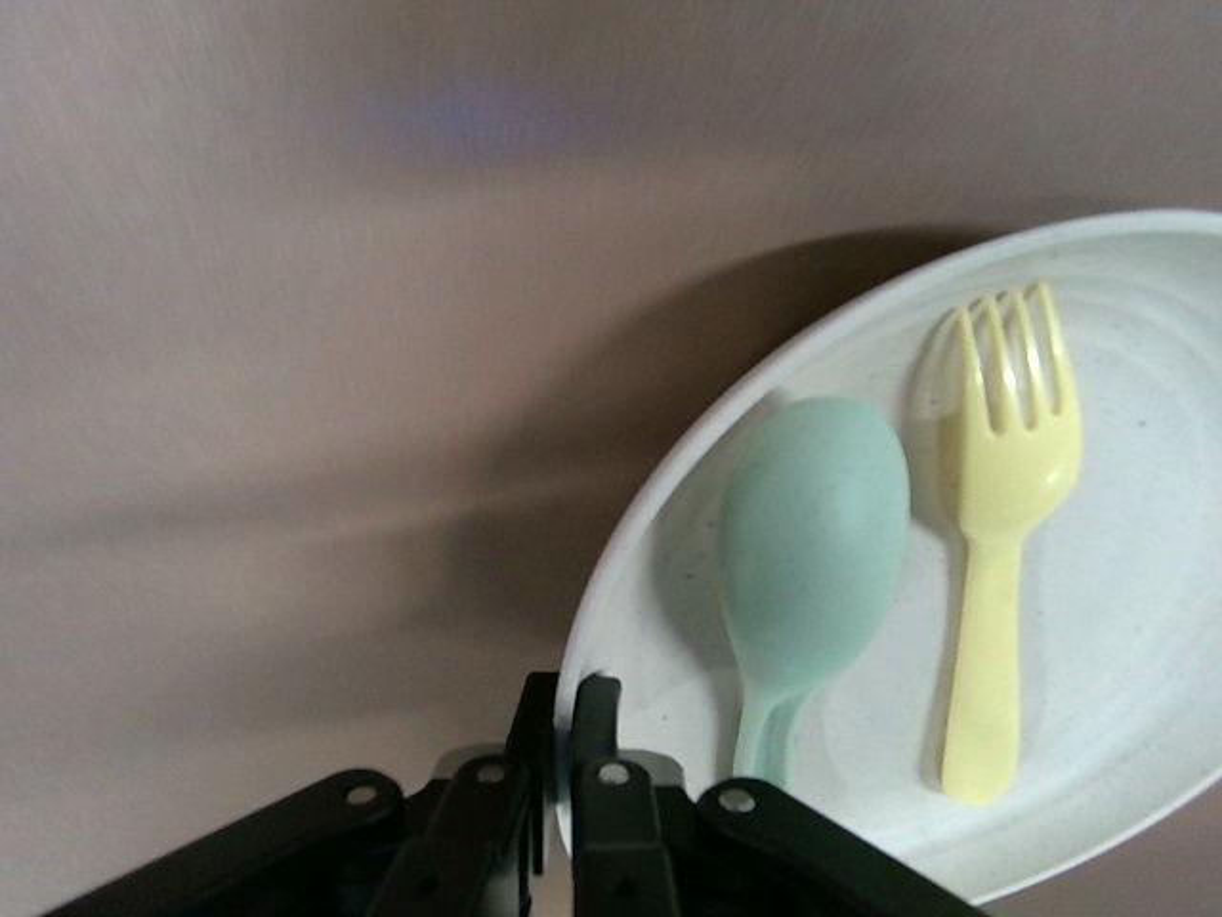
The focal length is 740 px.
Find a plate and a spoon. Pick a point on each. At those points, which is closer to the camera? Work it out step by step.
Plate: pixel (1127, 765), depth ~ 20.1 cm
Spoon: pixel (810, 554), depth ~ 13.1 cm
Compare the depths: 13.1 < 20.1
Closer to the camera: spoon
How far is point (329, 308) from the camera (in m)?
0.13
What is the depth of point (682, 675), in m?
0.16
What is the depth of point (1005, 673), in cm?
18.1
